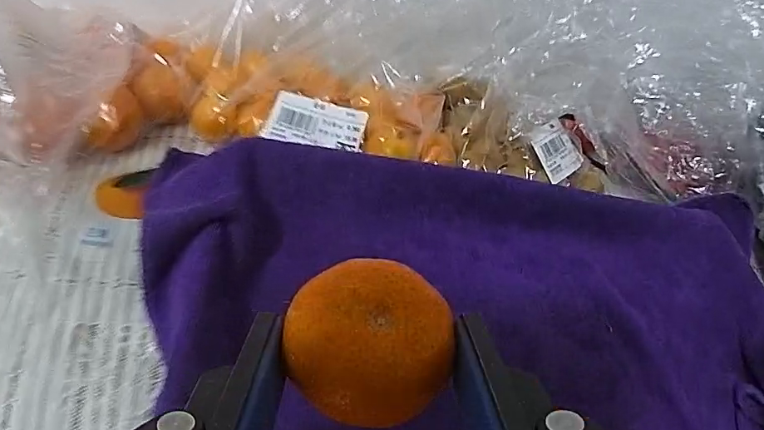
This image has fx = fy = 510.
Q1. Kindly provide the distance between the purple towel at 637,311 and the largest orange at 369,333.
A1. I'd say 22.4 centimetres.

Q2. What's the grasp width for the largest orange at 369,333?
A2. 3.9 centimetres

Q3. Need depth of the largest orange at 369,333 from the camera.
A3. About 10.7 centimetres.

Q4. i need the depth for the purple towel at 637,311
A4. 26.4 centimetres.

